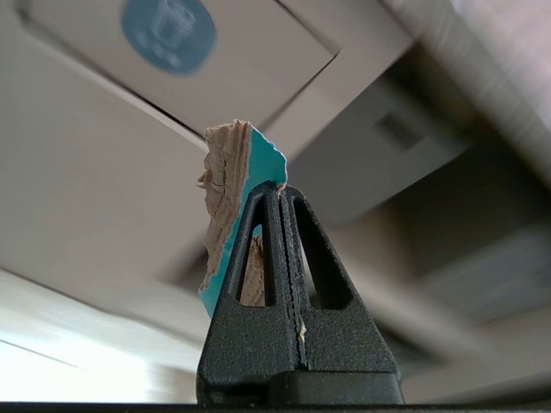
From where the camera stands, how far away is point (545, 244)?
70.7 centimetres

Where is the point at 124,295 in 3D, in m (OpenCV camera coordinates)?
(-0.322, 0.189, 0.765)

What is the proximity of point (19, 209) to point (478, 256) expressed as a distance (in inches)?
33.83

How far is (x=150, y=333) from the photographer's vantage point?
0.87 m

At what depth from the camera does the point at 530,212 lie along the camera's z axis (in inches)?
28.57

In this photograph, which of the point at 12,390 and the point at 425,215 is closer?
the point at 12,390

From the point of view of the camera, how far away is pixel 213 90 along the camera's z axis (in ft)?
1.47

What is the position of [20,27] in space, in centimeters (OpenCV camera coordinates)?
(-28.2, -19.9, 39.1)

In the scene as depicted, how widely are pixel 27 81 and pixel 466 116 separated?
60.0cm

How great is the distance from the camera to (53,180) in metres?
0.55

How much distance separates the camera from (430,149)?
61.7 centimetres

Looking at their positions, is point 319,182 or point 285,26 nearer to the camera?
point 285,26

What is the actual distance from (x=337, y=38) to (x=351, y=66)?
0.04 meters

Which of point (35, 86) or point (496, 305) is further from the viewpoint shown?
point (496, 305)

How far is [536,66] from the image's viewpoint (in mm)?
393

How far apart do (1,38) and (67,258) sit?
1.384ft

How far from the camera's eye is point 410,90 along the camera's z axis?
547 mm
